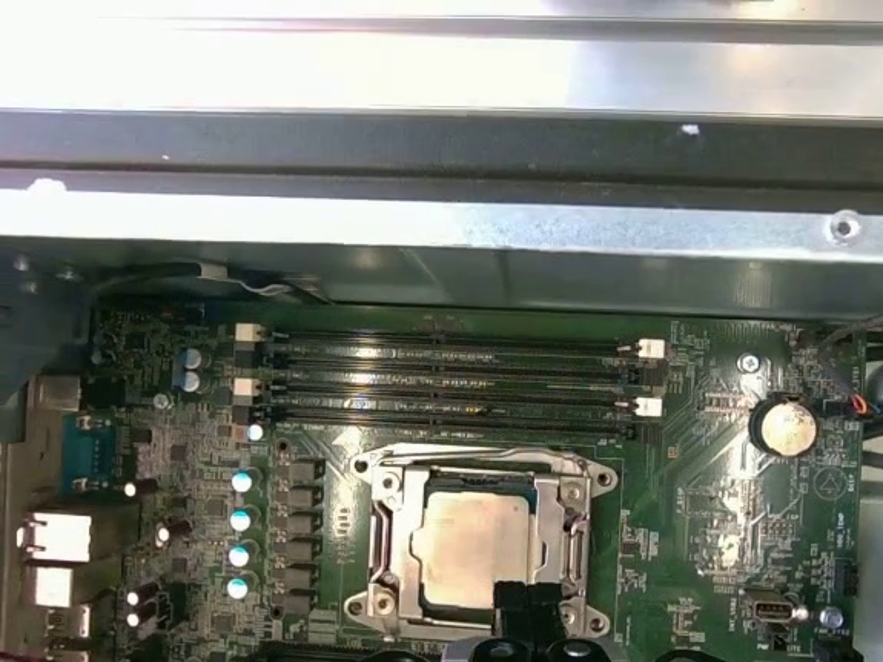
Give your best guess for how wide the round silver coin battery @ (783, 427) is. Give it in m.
~0.024 m

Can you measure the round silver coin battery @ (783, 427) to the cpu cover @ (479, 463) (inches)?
~4.5 in

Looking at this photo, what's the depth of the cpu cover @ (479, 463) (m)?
~0.233 m

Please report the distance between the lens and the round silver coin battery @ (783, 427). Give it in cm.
~22.4 cm

